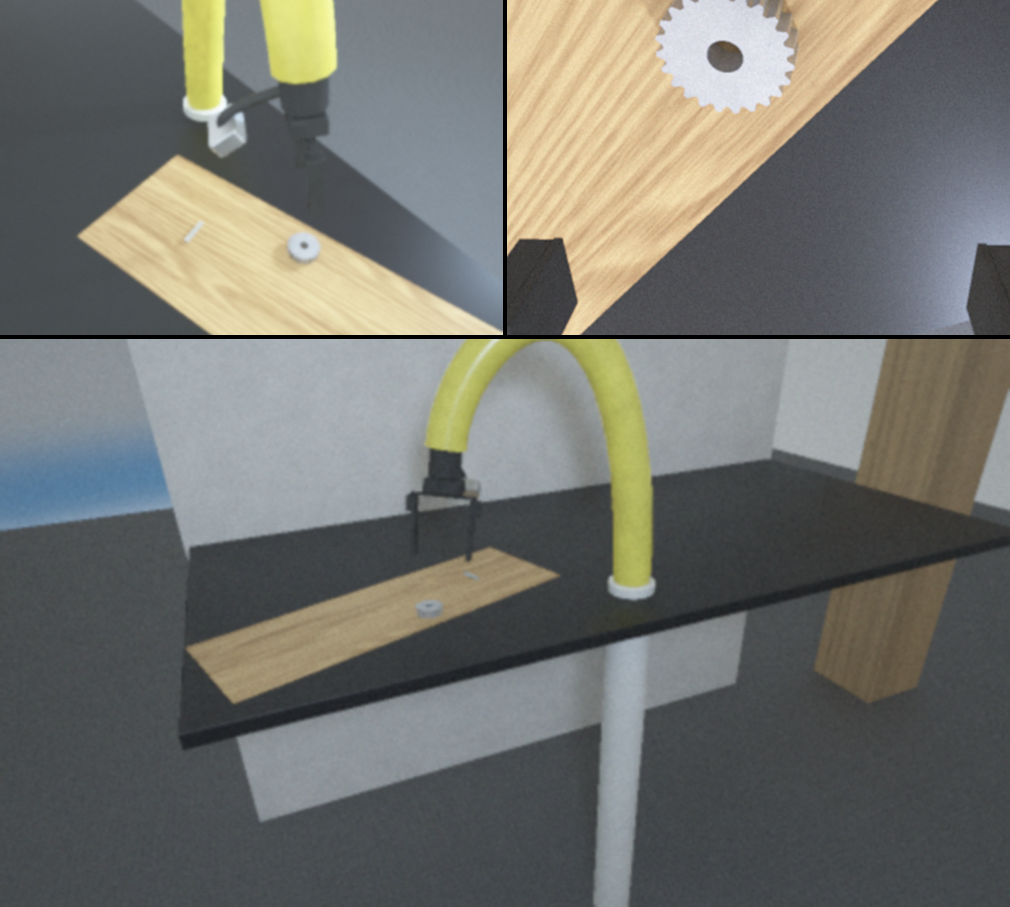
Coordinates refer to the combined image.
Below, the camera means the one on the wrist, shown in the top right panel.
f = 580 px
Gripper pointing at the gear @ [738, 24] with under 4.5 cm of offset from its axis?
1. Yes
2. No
1
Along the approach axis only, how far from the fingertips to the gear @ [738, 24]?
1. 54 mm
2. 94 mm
2
